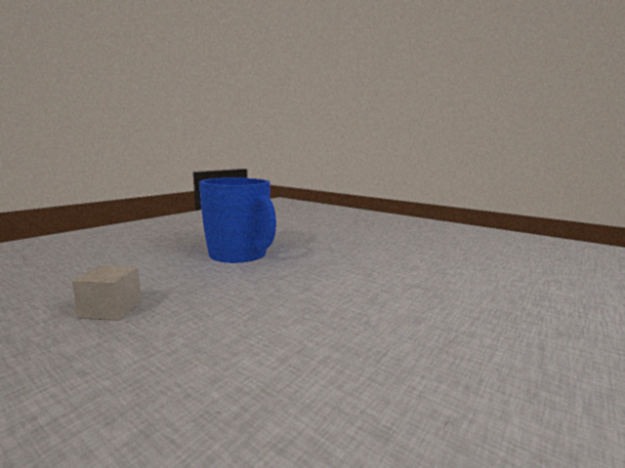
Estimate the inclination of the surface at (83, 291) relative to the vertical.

0 degrees

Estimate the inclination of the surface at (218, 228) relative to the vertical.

4 degrees

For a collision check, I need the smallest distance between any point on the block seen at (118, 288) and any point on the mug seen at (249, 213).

108 mm

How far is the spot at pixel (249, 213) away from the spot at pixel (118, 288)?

154 mm

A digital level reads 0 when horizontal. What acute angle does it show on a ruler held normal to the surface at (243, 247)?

7 degrees

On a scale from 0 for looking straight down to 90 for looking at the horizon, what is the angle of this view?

75 degrees

